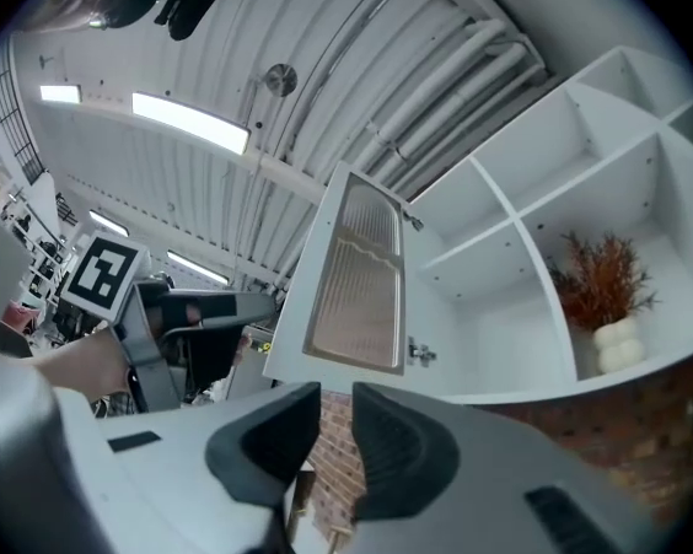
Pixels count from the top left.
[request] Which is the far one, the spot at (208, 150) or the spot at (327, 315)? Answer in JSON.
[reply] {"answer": "spot at (208, 150)"}
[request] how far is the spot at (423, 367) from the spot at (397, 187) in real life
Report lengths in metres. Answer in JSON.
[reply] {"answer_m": 1.216}
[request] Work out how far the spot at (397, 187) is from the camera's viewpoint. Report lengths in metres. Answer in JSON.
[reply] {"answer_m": 1.233}
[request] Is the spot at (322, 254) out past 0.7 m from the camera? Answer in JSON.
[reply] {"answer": false}
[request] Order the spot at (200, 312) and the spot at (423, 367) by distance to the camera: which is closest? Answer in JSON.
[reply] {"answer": "spot at (200, 312)"}
